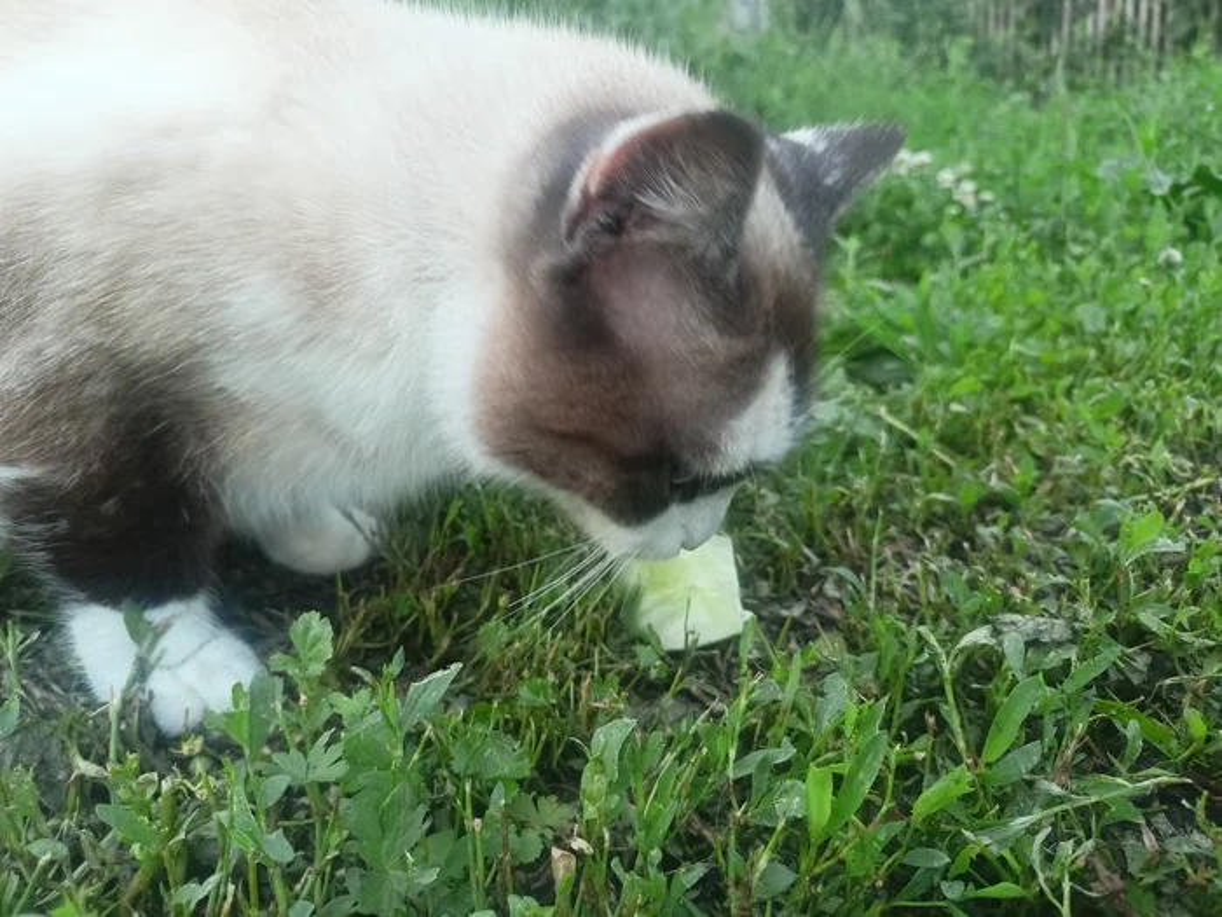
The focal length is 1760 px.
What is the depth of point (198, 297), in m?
0.379
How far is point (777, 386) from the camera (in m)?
0.391
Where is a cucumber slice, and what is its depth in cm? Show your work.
Position in the image: (688, 596)
Endpoints: (625, 613), (737, 582)
Size in pixels = sqrt((737 - 625)**2 + (613 - 582)**2) = 116 px
True size ~ 2.8 cm
Depth = focal length * true size / size in pixels = 1760 * 2.8 / 116 = 42.5 cm
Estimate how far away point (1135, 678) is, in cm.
39.3
